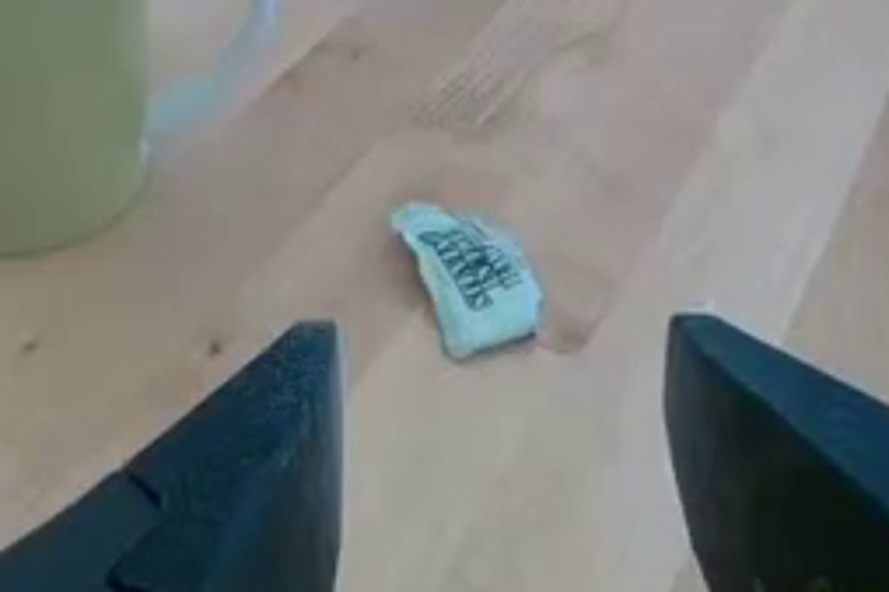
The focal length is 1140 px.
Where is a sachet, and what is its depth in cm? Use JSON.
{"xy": [474, 274], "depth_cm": 32.3}
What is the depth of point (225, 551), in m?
0.064
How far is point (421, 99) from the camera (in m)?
0.392
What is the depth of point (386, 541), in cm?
27.0
